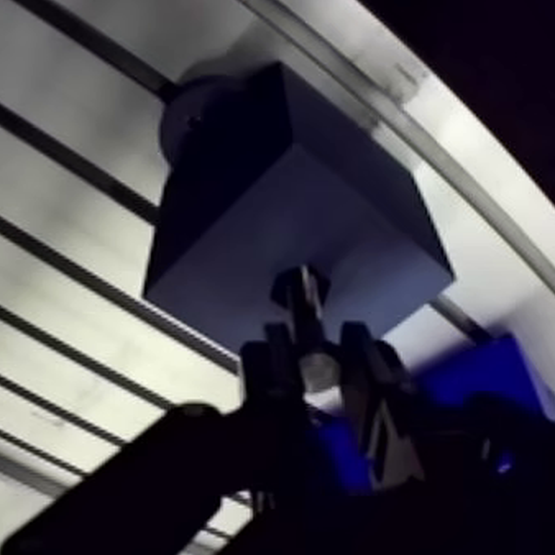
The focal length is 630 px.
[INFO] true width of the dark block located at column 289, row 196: 10.2 centimetres
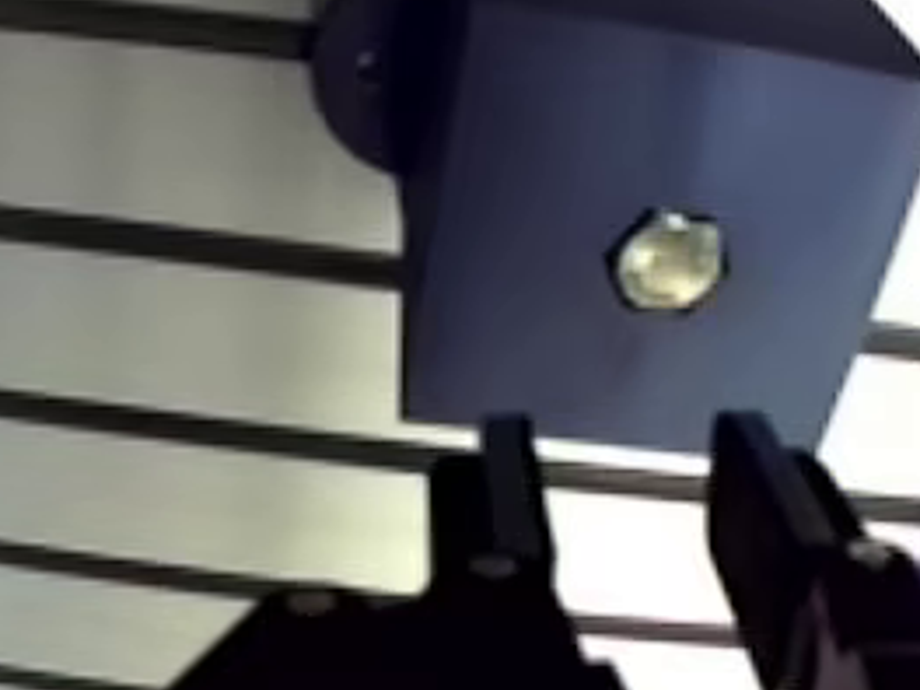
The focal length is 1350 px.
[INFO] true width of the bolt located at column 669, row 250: 1.7 centimetres
